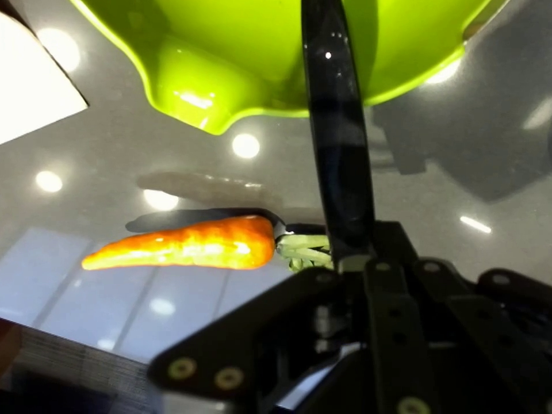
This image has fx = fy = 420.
Comparing the orange carrot at (193, 244) with the black spoon at (338, 126), the object at greater depth is the orange carrot.
Measured from the camera, the farther of pixel (99, 137) and pixel (342, 329) is pixel (99, 137).
The scene depth at pixel (393, 350) is 83 millimeters.
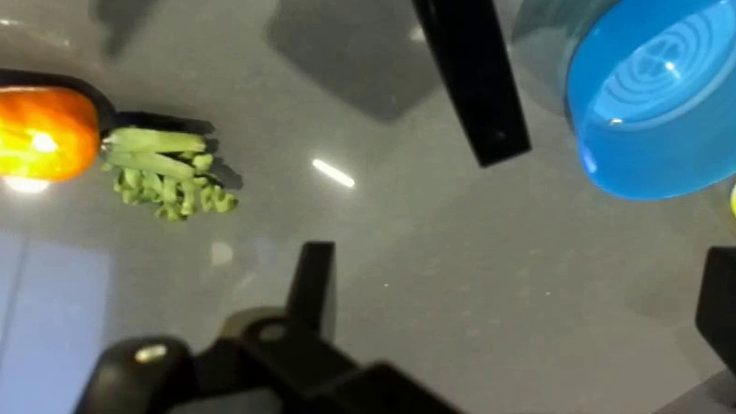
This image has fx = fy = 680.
Comparing pixel (704, 351) with the black spoon at (451, 24), the object at greater depth is pixel (704, 351).
Measured from the camera, the farther of pixel (488, 375) and pixel (520, 38) is pixel (488, 375).
The scene depth at pixel (129, 400) is 98 millimeters.
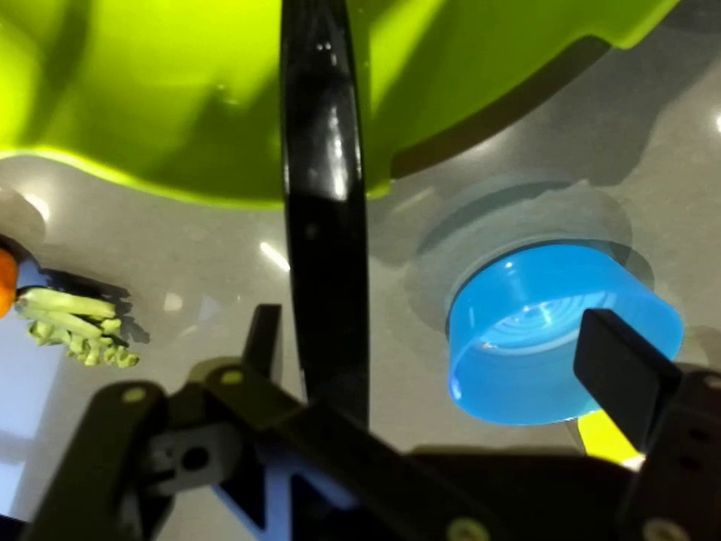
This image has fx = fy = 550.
Comparing pixel (324, 477) with the black spoon at (328, 226), the object at greater depth is the black spoon at (328, 226).
Measured from the camera, the farther of pixel (402, 112) and pixel (592, 143) is pixel (592, 143).
The scene depth at pixel (67, 297) is 268 millimeters.
